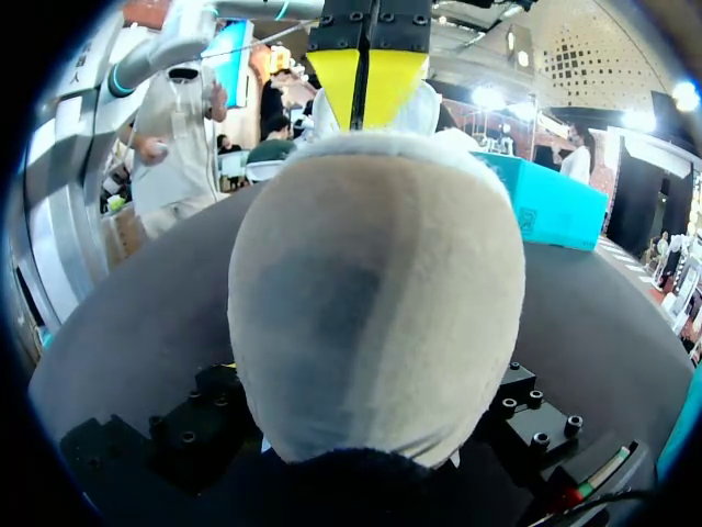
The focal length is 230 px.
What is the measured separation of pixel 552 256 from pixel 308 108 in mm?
3251

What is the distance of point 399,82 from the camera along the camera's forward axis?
0.060 meters

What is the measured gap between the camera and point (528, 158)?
3602 millimetres

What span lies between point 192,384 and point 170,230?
40.8cm

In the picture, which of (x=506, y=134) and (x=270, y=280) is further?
(x=506, y=134)

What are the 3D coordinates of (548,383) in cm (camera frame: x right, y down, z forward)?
(12.8, 8.0, 10.9)

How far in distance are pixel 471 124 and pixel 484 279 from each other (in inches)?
216.19

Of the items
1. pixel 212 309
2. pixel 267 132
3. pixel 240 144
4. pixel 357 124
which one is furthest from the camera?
pixel 240 144

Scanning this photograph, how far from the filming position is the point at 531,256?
29.0 cm

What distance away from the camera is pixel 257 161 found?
150.7cm

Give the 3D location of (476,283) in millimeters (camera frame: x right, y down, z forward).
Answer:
(22, 3, 43)

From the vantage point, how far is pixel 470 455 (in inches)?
3.16

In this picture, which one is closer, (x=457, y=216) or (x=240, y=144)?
(x=457, y=216)

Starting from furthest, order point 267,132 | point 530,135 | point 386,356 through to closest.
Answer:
point 530,135 > point 267,132 > point 386,356

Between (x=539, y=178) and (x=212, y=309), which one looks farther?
(x=539, y=178)

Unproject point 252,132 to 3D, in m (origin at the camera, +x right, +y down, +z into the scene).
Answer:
(-2.020, -2.446, 3.213)

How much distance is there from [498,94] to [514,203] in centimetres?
562.2

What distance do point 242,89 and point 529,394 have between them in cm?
332.0

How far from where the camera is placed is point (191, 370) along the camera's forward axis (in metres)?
0.111

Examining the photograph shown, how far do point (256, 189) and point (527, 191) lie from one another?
2.301 feet

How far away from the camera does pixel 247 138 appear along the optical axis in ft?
10.403

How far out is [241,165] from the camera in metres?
2.185

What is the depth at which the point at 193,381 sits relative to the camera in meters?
0.105
